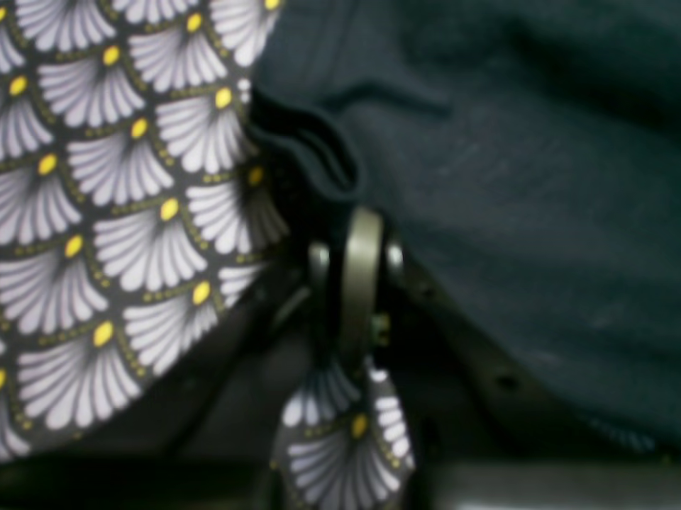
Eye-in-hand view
From where the picture was taken, the spot at pixel (673, 257) is about 0.12 meters away.
The segment joining the T-shirt located at (557, 212) and the spot at pixel (31, 127) has a length of 0.17 meters.
The T-shirt located at (557, 212) appears at a camera distance of 0.12 meters.
Measured from the camera, the spot at pixel (47, 330) is 0.11 meters away.
